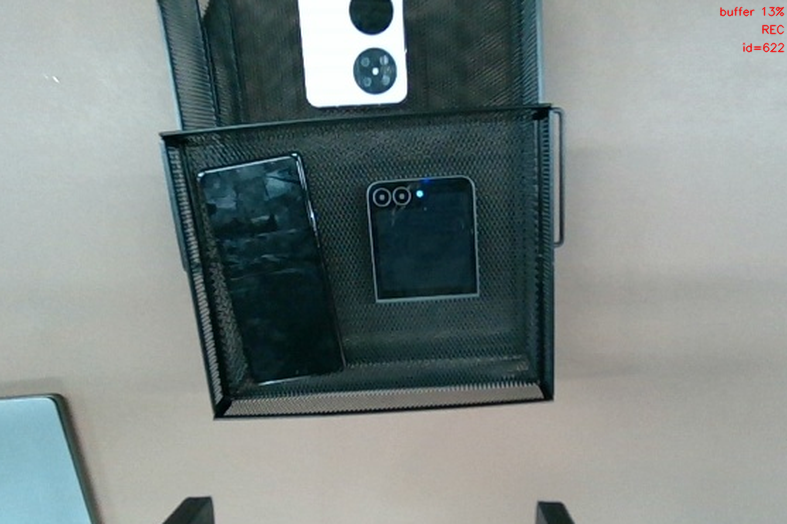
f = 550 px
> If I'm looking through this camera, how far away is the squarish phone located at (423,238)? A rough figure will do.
37 cm
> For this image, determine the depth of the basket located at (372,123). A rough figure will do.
36 cm
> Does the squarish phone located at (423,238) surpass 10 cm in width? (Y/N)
N
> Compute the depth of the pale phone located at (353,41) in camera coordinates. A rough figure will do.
39 cm
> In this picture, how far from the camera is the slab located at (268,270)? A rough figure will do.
38 cm
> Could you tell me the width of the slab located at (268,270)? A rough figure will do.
7 cm
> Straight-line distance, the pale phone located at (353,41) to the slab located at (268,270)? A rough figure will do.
18 cm
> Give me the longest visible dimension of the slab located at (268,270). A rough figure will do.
15 cm
